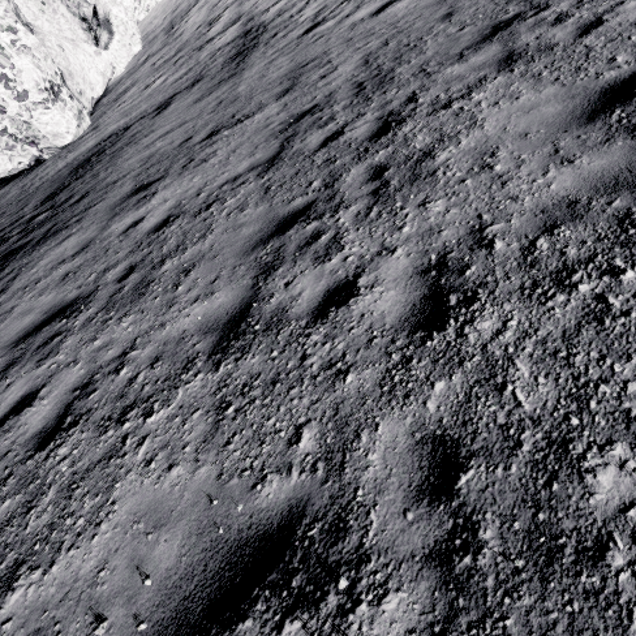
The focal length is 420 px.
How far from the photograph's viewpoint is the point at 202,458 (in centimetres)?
340

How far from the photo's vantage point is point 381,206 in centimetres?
486

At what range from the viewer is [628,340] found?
8.09 feet

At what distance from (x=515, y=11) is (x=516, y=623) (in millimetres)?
9690

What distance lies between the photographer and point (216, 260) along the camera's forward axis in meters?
5.72

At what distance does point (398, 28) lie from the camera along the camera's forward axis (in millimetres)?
10222

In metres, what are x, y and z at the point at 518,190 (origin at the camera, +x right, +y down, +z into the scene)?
(1.97, -1.25, 3.95)

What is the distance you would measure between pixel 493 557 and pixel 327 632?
37.3 inches

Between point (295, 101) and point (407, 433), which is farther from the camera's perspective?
point (295, 101)

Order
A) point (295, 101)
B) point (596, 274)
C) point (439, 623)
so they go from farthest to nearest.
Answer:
point (295, 101) → point (596, 274) → point (439, 623)

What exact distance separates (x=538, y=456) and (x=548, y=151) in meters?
3.37

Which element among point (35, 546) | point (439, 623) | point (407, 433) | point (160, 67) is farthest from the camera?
point (160, 67)

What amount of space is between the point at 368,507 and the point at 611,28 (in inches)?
279

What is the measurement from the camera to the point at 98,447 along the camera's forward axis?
13.3 feet

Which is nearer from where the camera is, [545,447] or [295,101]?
[545,447]

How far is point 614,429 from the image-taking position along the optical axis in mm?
2172

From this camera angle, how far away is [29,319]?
7173 mm

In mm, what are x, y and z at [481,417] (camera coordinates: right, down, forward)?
(1045, 634, 2567)

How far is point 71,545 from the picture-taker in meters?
3.38

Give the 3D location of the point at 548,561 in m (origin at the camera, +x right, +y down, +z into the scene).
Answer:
(1.12, 1.18, 1.93)

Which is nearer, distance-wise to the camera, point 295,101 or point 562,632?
point 562,632

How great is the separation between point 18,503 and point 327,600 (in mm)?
3273

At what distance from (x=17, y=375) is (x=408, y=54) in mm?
8947
